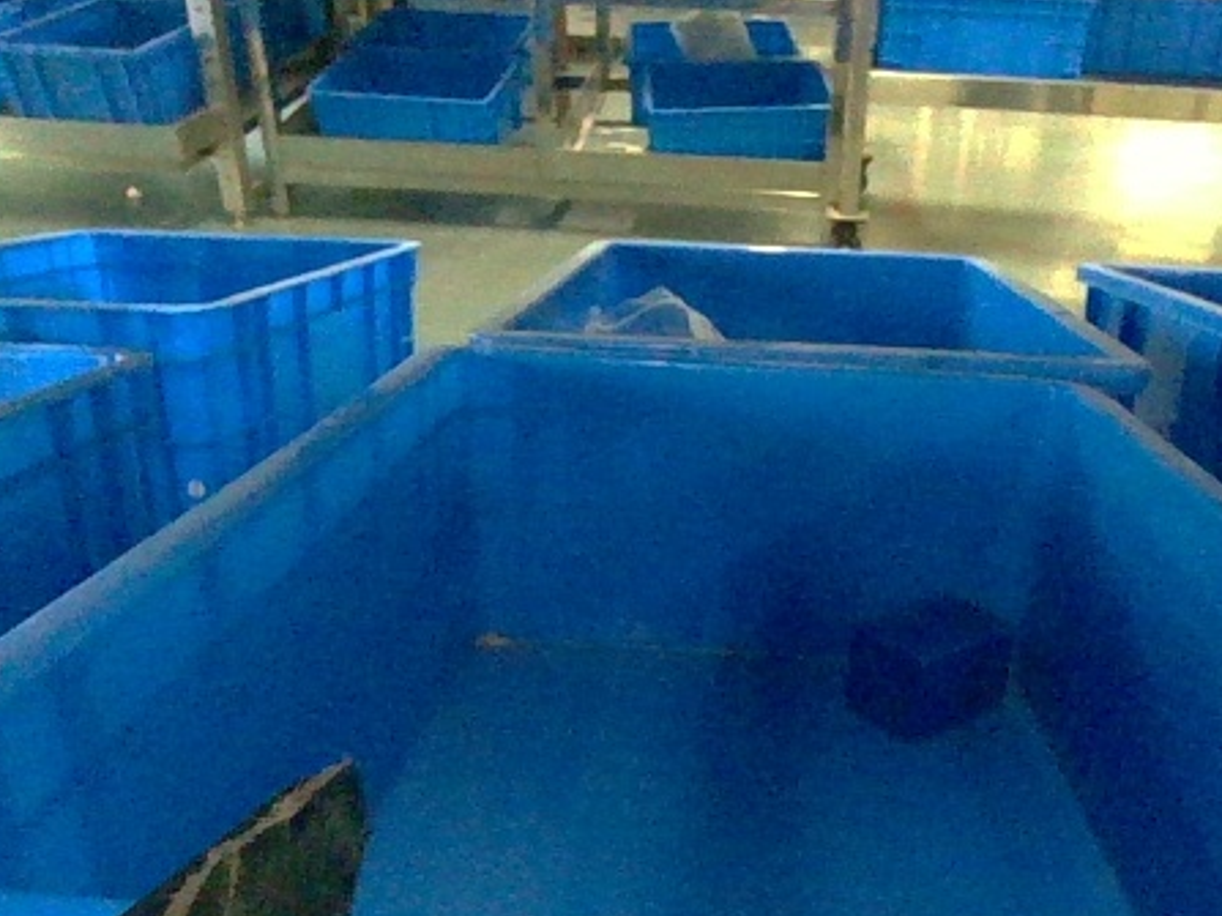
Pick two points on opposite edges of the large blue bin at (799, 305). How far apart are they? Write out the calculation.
Real span ~ 36.1 cm
Edge pixels: (547, 281), (1102, 335)
Apparent span = sqrt((1102 - 547)**2 + (335 - 281)**2) = 558 px
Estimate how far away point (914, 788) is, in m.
0.481
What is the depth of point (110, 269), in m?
0.989
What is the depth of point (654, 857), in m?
0.441
